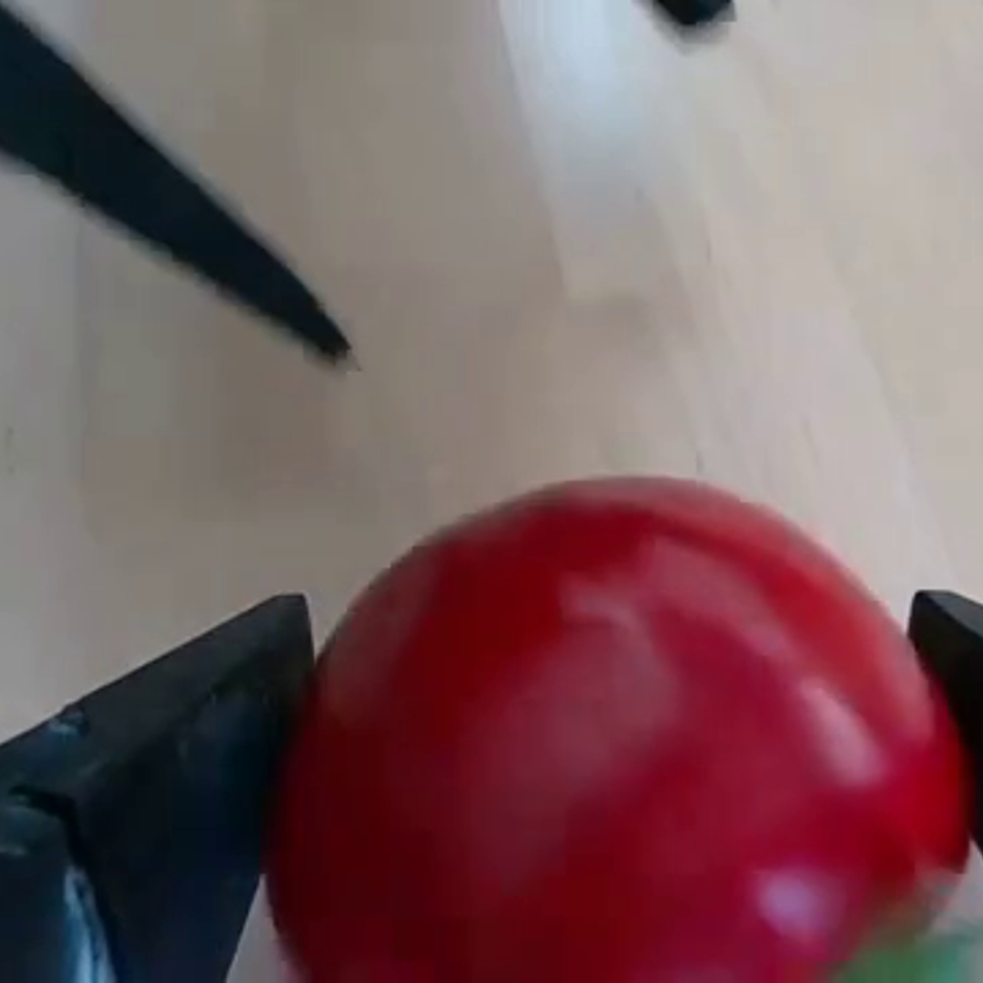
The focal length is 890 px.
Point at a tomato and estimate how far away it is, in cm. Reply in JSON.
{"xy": [626, 782], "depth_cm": 7.2}
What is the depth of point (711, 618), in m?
0.078
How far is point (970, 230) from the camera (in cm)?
15.4
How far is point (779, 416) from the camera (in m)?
0.146
